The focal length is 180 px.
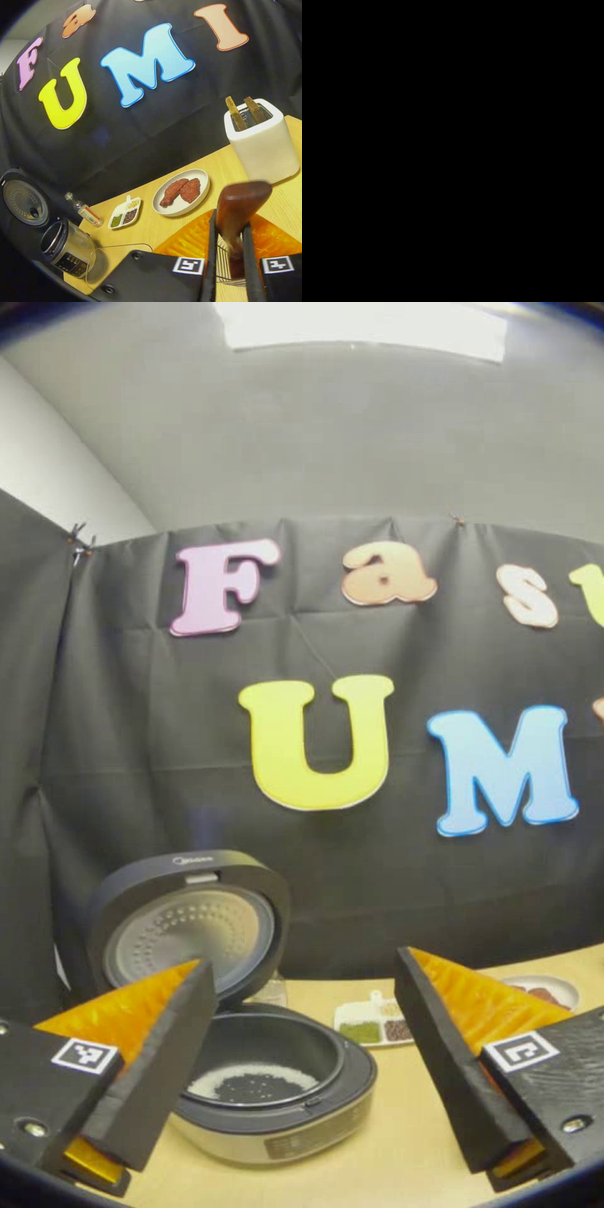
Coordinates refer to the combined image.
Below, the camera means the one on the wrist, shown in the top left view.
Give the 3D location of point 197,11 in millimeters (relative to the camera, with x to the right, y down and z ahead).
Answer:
(116, -749, 556)

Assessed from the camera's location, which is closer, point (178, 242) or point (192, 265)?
point (192, 265)

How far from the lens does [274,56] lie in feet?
1.74

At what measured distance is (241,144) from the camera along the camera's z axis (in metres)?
0.27

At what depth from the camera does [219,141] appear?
75.0 cm

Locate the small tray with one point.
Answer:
(123, 212)

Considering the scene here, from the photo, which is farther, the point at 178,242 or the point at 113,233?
the point at 113,233

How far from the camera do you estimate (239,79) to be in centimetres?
63.2

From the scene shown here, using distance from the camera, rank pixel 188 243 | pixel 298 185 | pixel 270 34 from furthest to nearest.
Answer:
pixel 270 34, pixel 298 185, pixel 188 243

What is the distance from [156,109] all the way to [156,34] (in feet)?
1.33

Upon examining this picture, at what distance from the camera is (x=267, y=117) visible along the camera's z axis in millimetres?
265

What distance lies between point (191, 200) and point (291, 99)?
726 millimetres

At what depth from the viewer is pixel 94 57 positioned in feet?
2.38

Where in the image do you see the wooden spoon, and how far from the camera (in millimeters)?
[237, 211], 84 millimeters

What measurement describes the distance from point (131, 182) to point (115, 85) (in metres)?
0.53

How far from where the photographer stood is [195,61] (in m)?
0.65

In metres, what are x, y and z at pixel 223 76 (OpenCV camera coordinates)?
(0.291, -0.374, 0.643)

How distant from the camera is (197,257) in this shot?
0.08 meters

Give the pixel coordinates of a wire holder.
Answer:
(222,264)

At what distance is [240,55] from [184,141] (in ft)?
1.73
